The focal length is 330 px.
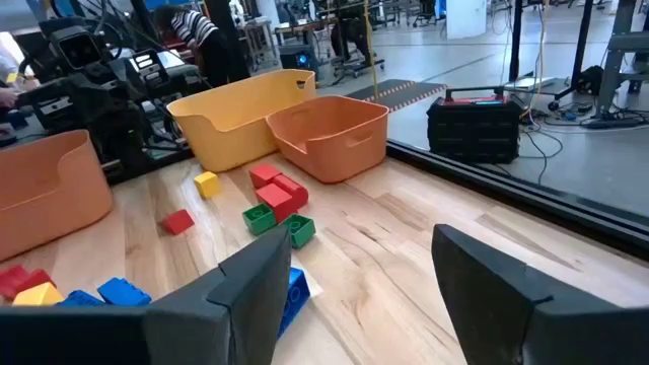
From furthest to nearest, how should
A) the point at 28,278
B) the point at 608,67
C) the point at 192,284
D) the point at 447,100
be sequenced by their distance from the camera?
the point at 608,67, the point at 447,100, the point at 28,278, the point at 192,284

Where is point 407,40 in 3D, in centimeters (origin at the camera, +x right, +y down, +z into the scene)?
(127.1, -239.4, 543.3)

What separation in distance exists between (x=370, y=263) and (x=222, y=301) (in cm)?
28.5

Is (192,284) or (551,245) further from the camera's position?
(551,245)

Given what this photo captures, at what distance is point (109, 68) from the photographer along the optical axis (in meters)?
0.50

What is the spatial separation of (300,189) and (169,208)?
233 millimetres

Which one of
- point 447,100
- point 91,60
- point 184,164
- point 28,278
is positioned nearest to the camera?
point 28,278

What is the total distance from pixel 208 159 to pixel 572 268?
1.782ft

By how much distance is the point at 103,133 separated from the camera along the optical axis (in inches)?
24.20

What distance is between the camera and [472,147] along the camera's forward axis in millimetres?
2139

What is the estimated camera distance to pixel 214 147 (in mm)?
574

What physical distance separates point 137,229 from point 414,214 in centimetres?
39.5

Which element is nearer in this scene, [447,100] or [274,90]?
[274,90]

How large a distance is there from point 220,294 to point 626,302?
12.32 inches

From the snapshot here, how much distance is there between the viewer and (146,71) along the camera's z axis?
547 millimetres

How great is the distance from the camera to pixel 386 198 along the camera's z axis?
16.97 inches

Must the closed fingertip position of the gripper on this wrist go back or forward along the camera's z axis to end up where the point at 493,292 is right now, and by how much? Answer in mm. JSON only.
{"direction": "back", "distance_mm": 39}

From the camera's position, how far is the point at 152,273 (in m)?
0.38

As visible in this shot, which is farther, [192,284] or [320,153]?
[320,153]

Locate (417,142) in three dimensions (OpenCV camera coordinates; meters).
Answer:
(0.683, -0.328, 2.588)

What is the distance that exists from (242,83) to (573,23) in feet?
15.47

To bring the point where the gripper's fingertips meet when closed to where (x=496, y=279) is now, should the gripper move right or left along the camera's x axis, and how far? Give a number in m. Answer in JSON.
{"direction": "right", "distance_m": 0.024}

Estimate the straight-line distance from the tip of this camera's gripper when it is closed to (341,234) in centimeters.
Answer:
27.6

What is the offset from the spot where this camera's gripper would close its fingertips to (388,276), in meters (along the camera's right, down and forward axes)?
(0.045, 0.070, 0.204)

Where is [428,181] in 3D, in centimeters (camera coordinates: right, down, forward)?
(13.3, -0.3, 44.7)

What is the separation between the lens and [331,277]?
32.7 centimetres

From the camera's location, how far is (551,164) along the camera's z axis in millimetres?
2027
